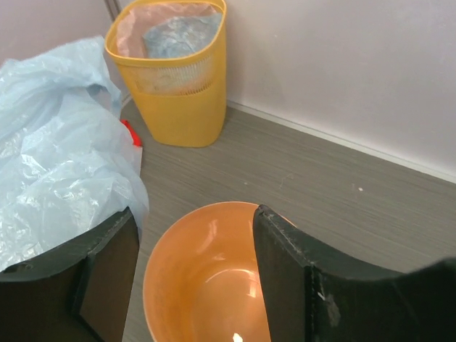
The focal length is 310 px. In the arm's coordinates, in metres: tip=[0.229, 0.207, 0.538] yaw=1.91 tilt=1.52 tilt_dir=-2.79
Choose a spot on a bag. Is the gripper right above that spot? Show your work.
Bag: at (31, 177)
Going straight down, the gripper lands: below the picture
Gap right in the picture ≈ -0.087 m
Gap up in the picture ≈ 0.022 m
Picture right, in the arm's axes = (cos(yaw), sin(yaw)) = (cos(1.91), sin(1.91)) = (-0.333, 0.943)
Picture up, in the arm's axes = (-sin(yaw), cos(yaw)) = (-0.943, -0.333)
Move = gap right × picture right + gap up × picture up = -0.087 × (-0.333, 0.943) + 0.022 × (-0.943, -0.333) = (0.008, -0.089) m
Target = tip + move = (0.229, 0.207) + (0.008, -0.089) = (0.237, 0.118) m
Length of the move = √(0.008² + (-0.089)²) = 0.089 m
Lined up (within 0.02 m)? 0.089 ≥ 0.02, so no
